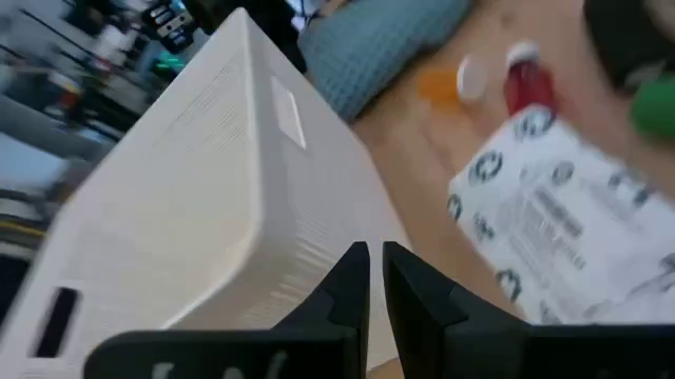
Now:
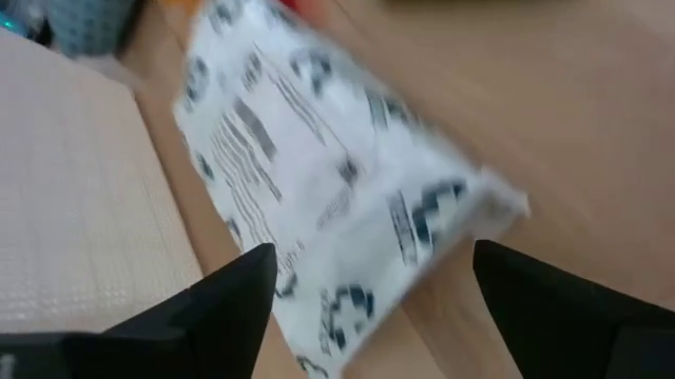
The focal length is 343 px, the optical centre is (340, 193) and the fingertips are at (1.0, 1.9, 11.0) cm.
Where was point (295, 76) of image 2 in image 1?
[610, 188]
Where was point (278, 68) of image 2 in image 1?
[593, 180]
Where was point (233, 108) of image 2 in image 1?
[533, 194]
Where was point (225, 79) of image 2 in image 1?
[526, 172]
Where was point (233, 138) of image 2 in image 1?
[528, 213]
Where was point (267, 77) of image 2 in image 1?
[578, 182]
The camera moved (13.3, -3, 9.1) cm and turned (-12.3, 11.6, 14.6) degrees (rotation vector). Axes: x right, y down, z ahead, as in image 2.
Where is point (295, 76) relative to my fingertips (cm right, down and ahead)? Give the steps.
Match in image 1: (610, 188)
Lens distortion: small
With the camera's turn undone = (610, 188) rotated by (12.3, -11.6, -14.6) degrees = (503, 64)
Parallax in x = 503 - 295 = 208 px
Pixels from centre = 503 - 340 = 163 px
Depth = (focal length * move right - pixels from centre * move ahead) / parallax = (343 * 13.3 - 163 * 9.1) / 208 = (4561.9 - 1483.3) / 208 = 3078.6 / 208 = 14.8 cm
Right of the camera = (x - centre x) * depth / focal length = (295 - 340) * 14.8 / 343 = -1.9 cm
Down from the camera = (y - centre y) * depth / focal length = (76 - 193) * 14.8 / 343 = -5.0 cm
From the fingertips = (right, down, depth) - fingertips = (-1.9, -5.0, 14.8) - (1.0, 1.9, 11.0) = (-2.9, -6.9, 3.8) cm
Would closing now pinch that exact spot? no
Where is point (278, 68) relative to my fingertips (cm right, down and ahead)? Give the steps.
Match in image 1: (593, 180)
Lens distortion: small
With the camera's turn undone = (593, 180) rotated by (12.3, -11.6, -14.6) degrees = (489, 59)
Parallax in x = 489 - 278 = 211 px
Pixels from centre = 489 - 340 = 149 px
Depth = (focal length * move right - pixels from centre * move ahead) / parallax = (343 * 13.3 - 149 * 9.1) / 211 = (4561.9 - 1355.9) / 211 = 3206 / 211 = 15.2 cm
Right of the camera = (x - centre x) * depth / focal length = (278 - 340) * 15.2 / 343 = -2.7 cm
Down from the camera = (y - centre y) * depth / focal length = (68 - 193) * 15.2 / 343 = -5.5 cm
From the fingertips = (right, down, depth) - fingertips = (-2.7, -5.5, 15.2) - (1.0, 1.9, 11.0) = (-3.7, -7.4, 4.2) cm
Would closing now pinch that exact spot? no
